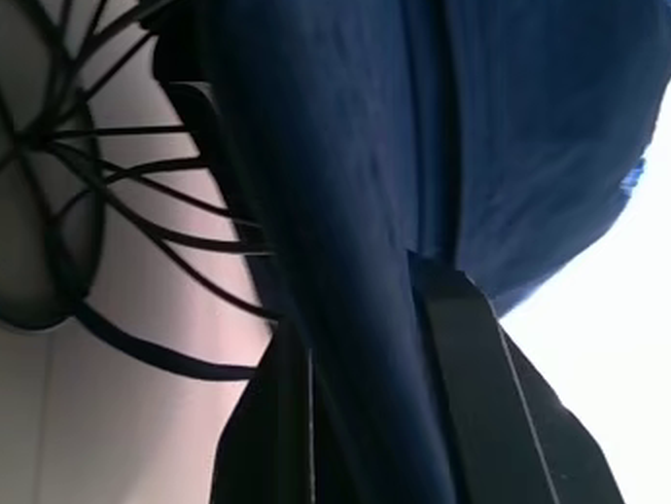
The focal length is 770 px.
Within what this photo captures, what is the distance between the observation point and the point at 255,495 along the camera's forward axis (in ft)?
0.217

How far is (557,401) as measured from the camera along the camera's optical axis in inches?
2.91

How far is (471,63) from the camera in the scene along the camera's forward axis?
0.477 feet

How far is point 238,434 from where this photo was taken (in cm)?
7.3

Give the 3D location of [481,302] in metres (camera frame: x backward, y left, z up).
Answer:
(-0.082, -0.015, -0.005)

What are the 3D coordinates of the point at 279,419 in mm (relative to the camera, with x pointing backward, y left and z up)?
(-72, 5, -15)

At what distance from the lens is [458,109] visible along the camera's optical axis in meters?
0.143

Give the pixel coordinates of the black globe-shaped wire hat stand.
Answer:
(59, 176)

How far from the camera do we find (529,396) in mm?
73

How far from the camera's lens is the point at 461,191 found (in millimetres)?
149

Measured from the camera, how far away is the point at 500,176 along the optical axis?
16.1 cm
